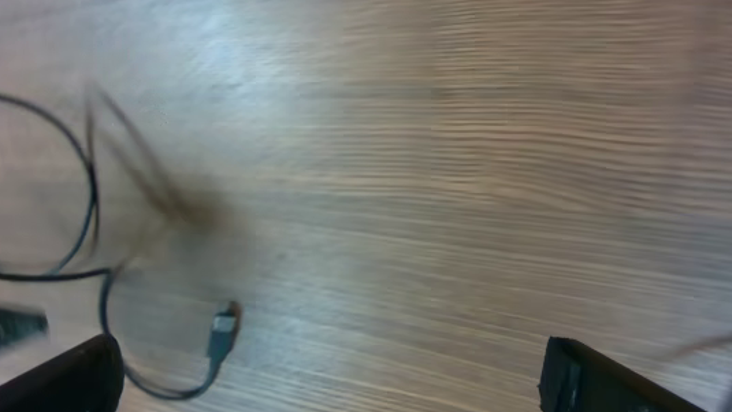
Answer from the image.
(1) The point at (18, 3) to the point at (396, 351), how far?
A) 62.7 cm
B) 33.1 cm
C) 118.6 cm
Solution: B
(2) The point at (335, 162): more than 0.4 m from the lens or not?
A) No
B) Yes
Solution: A
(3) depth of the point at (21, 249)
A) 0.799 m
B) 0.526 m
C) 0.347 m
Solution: C
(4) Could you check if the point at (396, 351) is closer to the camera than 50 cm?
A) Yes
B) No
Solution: A
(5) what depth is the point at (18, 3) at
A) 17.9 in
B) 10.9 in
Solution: B
